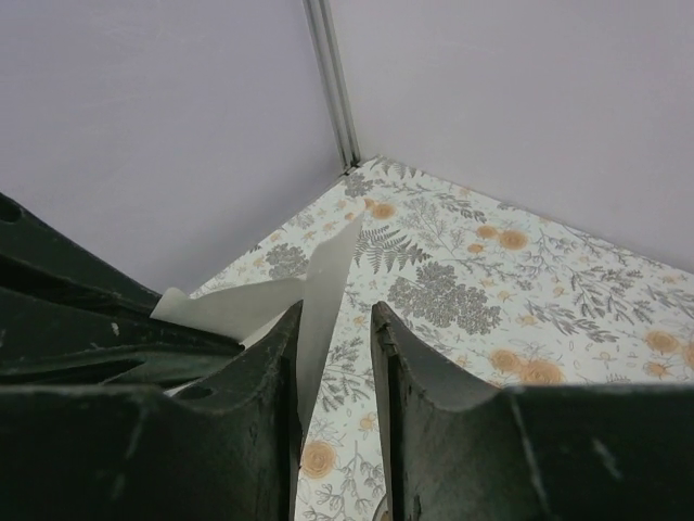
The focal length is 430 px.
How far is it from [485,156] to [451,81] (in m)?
0.12

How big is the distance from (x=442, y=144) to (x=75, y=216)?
56.2 cm

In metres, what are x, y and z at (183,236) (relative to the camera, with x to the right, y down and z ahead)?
(-0.266, -0.043, 0.700)

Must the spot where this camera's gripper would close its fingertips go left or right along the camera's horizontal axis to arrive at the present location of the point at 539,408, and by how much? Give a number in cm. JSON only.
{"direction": "right", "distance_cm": 1.7}

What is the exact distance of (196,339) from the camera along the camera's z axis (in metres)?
0.12

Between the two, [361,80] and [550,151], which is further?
[361,80]

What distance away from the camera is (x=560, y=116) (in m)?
0.53

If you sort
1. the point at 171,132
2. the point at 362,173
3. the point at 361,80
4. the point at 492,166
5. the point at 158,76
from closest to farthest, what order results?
the point at 158,76 < the point at 171,132 < the point at 492,166 < the point at 361,80 < the point at 362,173

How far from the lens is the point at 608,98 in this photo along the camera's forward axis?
18.87 inches

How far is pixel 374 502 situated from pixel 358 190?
51.6 centimetres

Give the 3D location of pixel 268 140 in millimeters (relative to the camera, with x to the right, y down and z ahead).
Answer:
(-134, -211, 739)

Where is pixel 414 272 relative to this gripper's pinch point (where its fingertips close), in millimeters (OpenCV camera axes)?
(103, -2, 468)

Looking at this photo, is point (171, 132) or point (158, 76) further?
point (171, 132)

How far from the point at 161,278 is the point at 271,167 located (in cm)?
27.1

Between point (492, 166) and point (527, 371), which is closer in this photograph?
point (527, 371)

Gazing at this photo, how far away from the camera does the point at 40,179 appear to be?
523mm

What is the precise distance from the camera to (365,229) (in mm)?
702

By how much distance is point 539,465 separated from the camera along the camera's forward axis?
0.03 meters

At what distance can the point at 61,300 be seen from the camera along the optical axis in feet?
0.30

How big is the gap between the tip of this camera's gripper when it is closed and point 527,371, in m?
0.41

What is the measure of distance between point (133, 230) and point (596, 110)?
0.64 meters

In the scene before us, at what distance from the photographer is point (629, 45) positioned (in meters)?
0.43

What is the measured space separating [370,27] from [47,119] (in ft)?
1.53

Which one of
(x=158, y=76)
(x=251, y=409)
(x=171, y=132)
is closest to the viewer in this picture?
(x=251, y=409)

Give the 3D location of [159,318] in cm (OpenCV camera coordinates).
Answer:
(-4.9, 1.5, 11.1)

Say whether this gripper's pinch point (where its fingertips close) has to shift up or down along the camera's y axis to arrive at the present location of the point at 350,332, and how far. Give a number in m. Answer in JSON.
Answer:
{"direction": "down", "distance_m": 0.076}

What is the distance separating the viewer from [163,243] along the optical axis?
0.68 m
